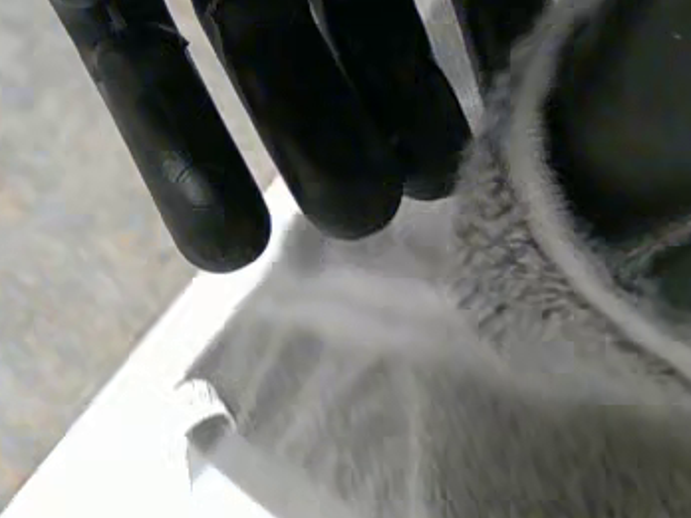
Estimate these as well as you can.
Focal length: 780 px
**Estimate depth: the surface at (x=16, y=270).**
From the look of it, the surface at (x=16, y=270) is 62.7 cm from the camera.

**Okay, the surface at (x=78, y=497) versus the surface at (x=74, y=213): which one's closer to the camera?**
From the camera's viewpoint, the closer of the surface at (x=78, y=497) and the surface at (x=74, y=213) is the surface at (x=78, y=497).

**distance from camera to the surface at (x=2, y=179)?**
The z-distance from the camera to the surface at (x=2, y=179) is 61.3 cm.

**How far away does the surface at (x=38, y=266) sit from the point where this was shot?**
The z-distance from the camera to the surface at (x=38, y=266) is 63.1 cm.

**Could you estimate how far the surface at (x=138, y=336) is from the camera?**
The surface at (x=138, y=336) has a depth from the camera of 66.1 cm.

